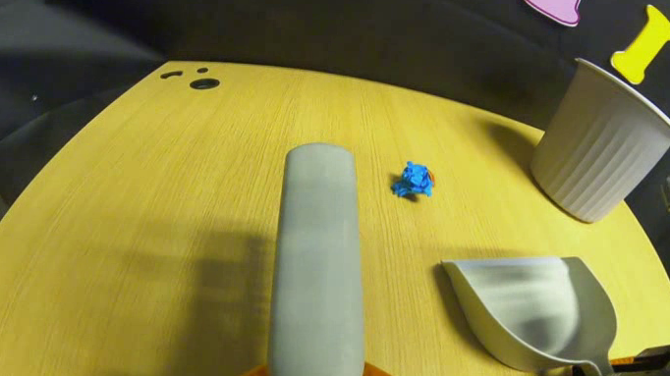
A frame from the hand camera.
Give me the range from the camera to pixel (435,325).
~23.9 cm

What's the camera-distance offset of pixel (275,156) beyond pixel (99,232)?
~13.7 cm

Out of pixel (274,183) and pixel (408,279), which is closer in?
pixel (408,279)

Please report the distance between the lens and pixel (510,87).
~57.2 cm

Give me the depth of pixel (476,87).
~59.2 cm

